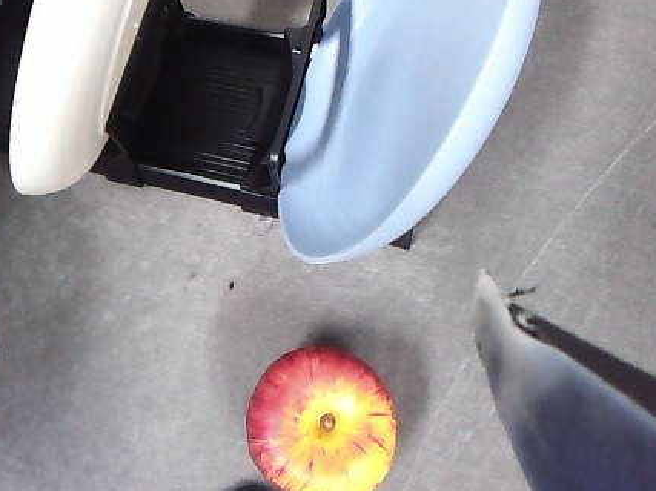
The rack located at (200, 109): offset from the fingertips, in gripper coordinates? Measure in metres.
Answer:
0.026 m left, 0.047 m down, 0.304 m forward
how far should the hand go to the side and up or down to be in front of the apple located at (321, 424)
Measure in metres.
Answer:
0.036 m right, 0.145 m down
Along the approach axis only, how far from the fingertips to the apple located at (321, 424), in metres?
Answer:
Around 0.134 m
